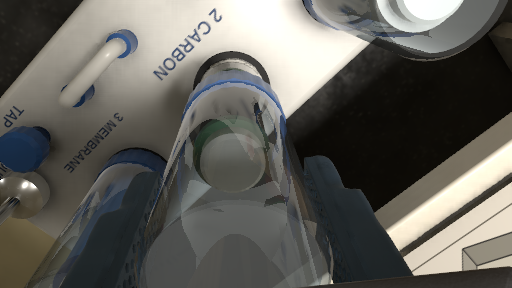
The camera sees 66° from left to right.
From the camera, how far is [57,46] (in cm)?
28.9

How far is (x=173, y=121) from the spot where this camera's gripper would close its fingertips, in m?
0.167

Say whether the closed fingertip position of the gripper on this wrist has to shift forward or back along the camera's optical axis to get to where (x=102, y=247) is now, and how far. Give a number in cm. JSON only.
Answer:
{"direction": "back", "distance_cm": 5.1}

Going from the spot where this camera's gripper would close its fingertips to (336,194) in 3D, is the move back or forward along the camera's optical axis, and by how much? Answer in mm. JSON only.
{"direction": "back", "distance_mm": 34}

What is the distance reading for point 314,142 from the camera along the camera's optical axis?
0.380 metres

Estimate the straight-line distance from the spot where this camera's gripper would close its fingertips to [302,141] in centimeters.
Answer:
22.3

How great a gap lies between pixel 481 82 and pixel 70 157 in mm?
367

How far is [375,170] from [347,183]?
0.030 m

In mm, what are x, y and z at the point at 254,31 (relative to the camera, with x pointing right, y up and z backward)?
(-1, 83, -294)

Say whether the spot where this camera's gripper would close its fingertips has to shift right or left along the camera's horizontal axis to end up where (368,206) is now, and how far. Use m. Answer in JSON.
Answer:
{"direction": "right", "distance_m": 0.043}

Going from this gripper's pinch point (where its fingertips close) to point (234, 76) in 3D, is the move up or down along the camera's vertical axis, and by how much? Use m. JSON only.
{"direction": "up", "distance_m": 0.054}

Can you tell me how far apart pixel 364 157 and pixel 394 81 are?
0.078 metres

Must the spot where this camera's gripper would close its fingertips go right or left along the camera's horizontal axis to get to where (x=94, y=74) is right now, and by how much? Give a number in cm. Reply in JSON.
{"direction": "left", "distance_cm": 9.6}

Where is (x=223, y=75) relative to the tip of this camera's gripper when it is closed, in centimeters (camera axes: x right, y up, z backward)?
(-0.9, 5.5, -5.9)

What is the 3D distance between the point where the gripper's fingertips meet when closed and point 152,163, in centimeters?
16.1

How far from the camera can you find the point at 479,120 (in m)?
0.382

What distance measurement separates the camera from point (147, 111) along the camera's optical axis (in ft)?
1.022

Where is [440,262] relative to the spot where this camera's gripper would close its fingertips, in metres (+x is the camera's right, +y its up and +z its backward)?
(0.089, -0.035, -0.011)

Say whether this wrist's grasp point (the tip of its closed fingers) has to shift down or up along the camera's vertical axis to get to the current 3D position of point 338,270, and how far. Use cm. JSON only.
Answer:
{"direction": "down", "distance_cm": 1.7}

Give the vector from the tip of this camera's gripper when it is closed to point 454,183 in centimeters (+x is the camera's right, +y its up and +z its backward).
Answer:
(9.7, -0.1, -1.4)
